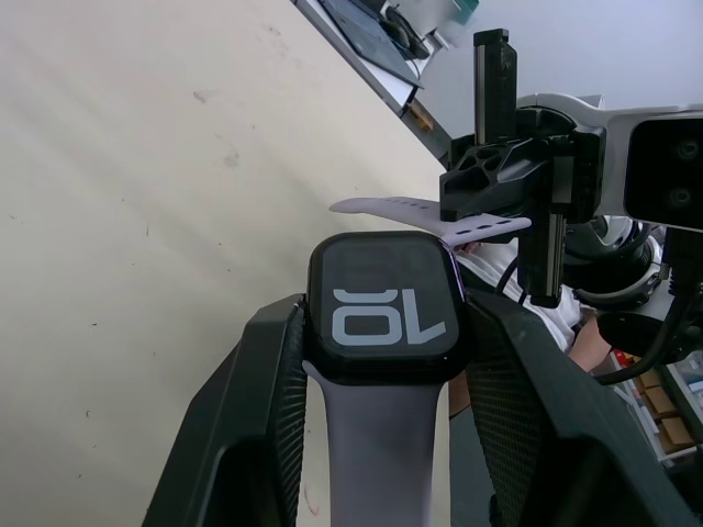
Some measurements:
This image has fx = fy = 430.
Prompt: Which of point (x=107, y=156) and point (x=405, y=272) is the camera farther from?
Response: Point (x=107, y=156)

Prompt: Point (x=88, y=436) vs point (x=405, y=412): is the first one nearer the camera? (yes/no)
Response: No

Prompt: Let me know how far beyond point (x=97, y=397) point (x=110, y=183) sits along the viewing direction.
Response: 0.054 metres

Prompt: Calculate the distance from point (x=88, y=436) to point (x=405, y=272).
Response: 0.115 metres

Prompt: Report the depth value at point (x=297, y=474).
Response: 0.076 metres

